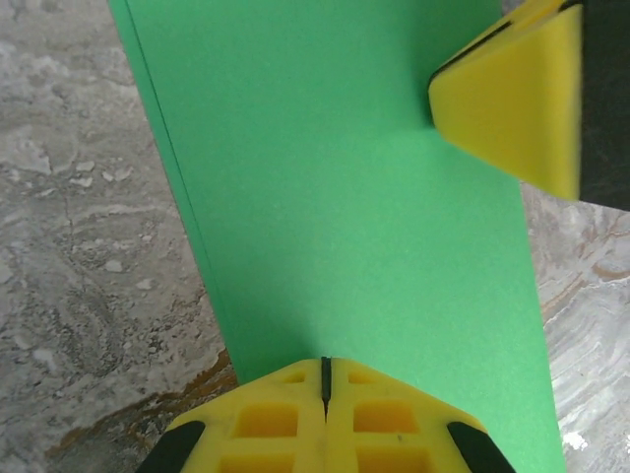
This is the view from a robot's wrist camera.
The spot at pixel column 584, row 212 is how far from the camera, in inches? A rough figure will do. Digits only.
5

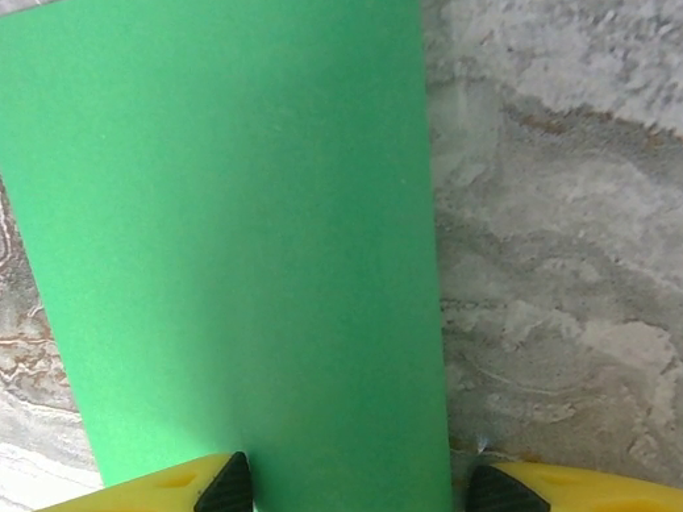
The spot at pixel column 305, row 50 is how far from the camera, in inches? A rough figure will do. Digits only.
3

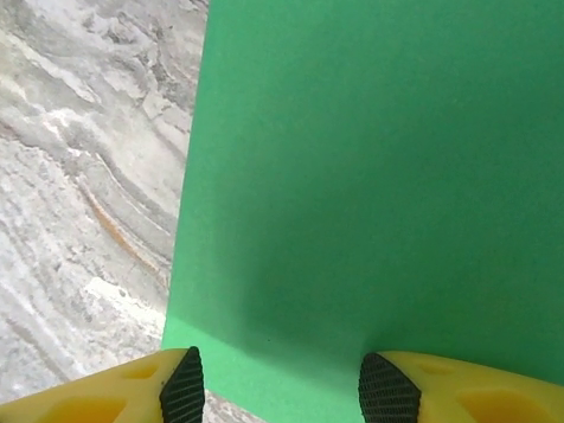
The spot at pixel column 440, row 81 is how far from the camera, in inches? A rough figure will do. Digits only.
3

